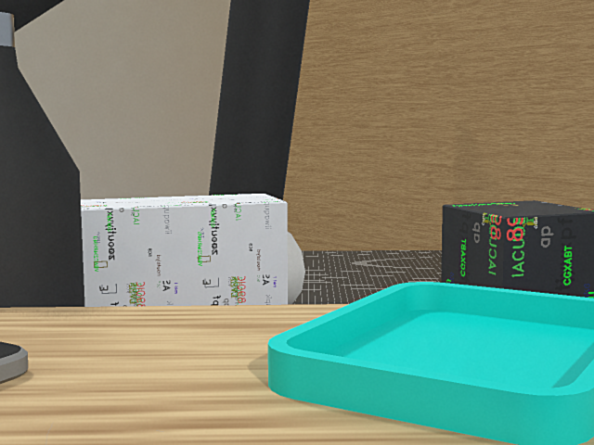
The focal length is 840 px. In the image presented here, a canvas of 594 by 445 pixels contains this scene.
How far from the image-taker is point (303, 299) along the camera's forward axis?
46.49 inches

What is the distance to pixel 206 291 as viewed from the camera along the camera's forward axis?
0.515 m

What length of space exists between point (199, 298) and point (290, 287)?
23.6 cm

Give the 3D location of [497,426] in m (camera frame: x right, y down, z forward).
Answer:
(0.051, 0.052, 0.216)

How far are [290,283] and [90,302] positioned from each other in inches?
10.77

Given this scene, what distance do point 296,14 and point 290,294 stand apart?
244 mm

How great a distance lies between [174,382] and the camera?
0.263 meters

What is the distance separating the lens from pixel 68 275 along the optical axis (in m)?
0.411

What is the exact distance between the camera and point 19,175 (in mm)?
384

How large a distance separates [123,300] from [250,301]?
7.8cm

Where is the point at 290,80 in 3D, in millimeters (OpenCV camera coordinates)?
(-5, -117, 686)

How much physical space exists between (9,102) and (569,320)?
26.9 cm

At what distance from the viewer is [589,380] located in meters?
0.222

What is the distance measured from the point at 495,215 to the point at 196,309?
193 millimetres

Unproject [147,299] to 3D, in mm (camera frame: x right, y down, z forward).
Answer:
(-91, 47, 506)

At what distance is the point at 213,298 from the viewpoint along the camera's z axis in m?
0.517

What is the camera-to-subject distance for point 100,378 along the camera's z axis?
0.876 feet

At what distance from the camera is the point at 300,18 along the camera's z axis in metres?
0.676
